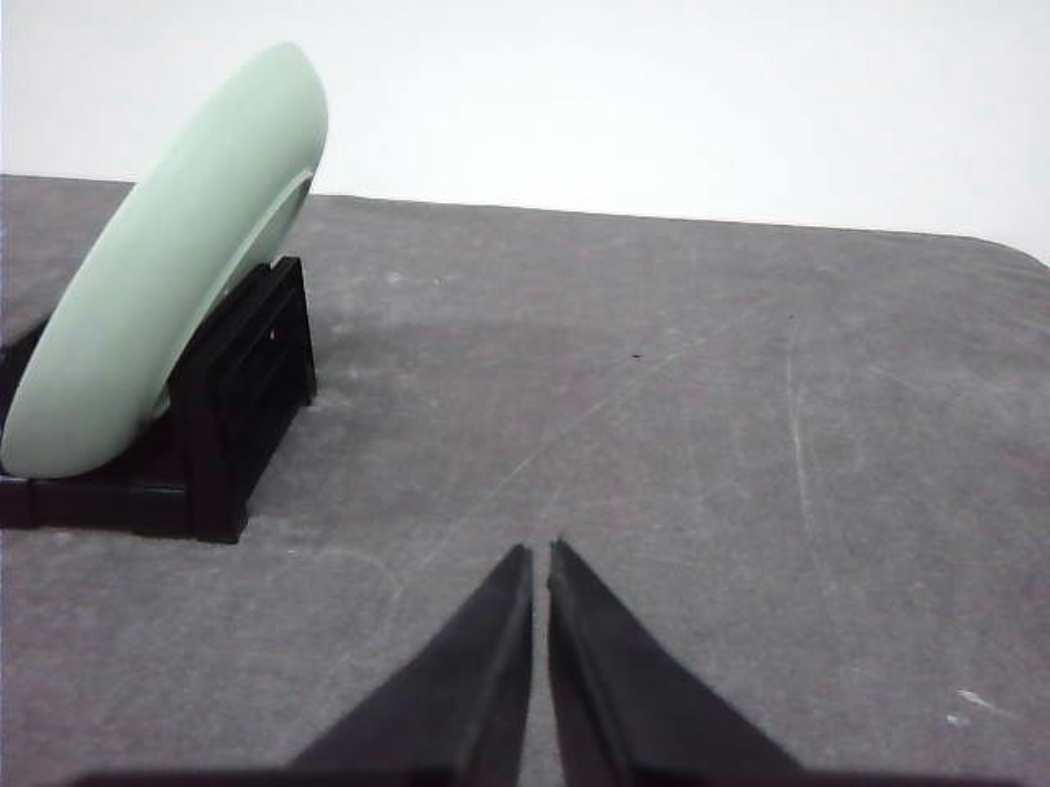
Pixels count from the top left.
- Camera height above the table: 8.6 inches
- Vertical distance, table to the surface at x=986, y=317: 0.0 inches
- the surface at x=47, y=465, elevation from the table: 2.2 inches
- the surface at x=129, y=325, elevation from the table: 4.4 inches
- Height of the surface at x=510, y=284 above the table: 0.0 inches
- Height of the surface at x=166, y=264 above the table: 5.1 inches
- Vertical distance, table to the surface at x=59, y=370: 4.0 inches
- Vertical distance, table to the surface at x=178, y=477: 1.0 inches
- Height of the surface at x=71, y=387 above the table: 3.7 inches
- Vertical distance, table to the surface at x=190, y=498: 0.8 inches
